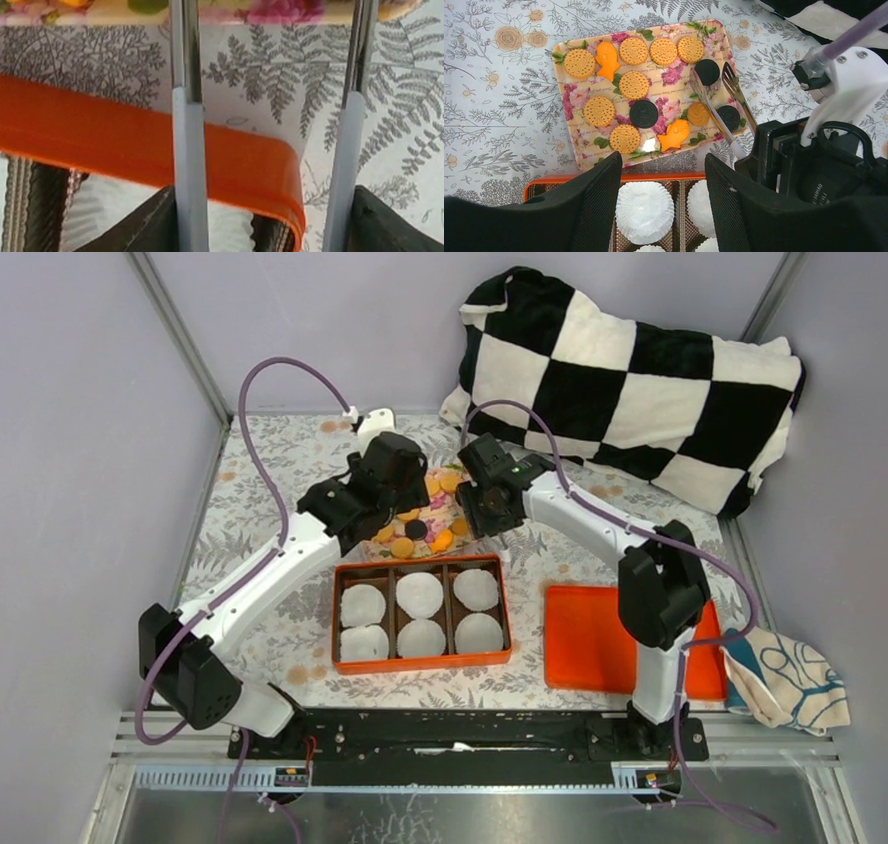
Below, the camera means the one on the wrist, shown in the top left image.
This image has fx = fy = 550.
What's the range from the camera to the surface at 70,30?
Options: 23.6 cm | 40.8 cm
23.6 cm
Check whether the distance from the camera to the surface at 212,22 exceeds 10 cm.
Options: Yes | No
Yes
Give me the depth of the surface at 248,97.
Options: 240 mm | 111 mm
240 mm
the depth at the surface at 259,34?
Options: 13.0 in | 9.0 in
9.0 in
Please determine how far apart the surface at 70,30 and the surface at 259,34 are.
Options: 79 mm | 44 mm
79 mm
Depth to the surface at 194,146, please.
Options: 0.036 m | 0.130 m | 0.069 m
0.130 m
